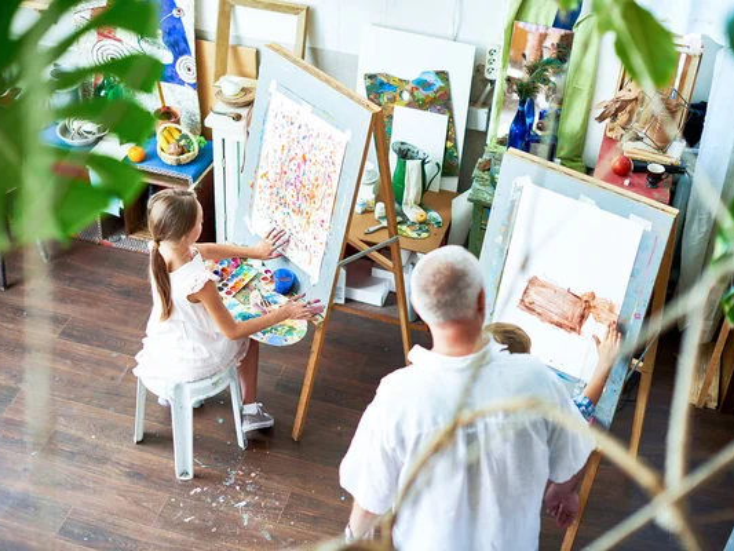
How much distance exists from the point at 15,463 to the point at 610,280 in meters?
2.05

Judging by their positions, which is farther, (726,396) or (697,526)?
(726,396)

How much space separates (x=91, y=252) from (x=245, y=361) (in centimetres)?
128

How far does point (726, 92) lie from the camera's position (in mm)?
2965

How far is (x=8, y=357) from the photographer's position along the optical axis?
3.46m

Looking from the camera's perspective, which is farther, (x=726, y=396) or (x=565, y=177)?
(x=726, y=396)

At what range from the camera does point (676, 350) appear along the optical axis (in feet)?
11.9

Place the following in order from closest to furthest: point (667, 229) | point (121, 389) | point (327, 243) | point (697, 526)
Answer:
point (697, 526) < point (667, 229) < point (327, 243) < point (121, 389)

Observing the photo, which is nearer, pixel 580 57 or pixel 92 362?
pixel 580 57

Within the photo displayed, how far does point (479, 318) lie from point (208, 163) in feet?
7.46

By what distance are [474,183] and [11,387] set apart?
186 cm

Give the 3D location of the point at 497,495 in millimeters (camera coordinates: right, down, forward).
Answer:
(269, 451, 1854)

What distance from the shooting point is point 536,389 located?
1.71 m

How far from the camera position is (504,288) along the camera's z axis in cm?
262

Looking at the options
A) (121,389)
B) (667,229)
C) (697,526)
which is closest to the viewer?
(697,526)

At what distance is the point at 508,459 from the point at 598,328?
80 cm

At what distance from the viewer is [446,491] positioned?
71.9 inches

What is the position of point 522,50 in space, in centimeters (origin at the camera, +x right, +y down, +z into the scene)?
(56, -82, 327)

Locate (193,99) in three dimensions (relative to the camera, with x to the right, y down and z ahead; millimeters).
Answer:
(-742, -751, 3874)

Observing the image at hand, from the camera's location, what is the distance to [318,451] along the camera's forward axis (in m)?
3.17

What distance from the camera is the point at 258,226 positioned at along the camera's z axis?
10.2ft

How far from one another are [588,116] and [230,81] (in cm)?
140

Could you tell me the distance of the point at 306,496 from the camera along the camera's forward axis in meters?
3.02
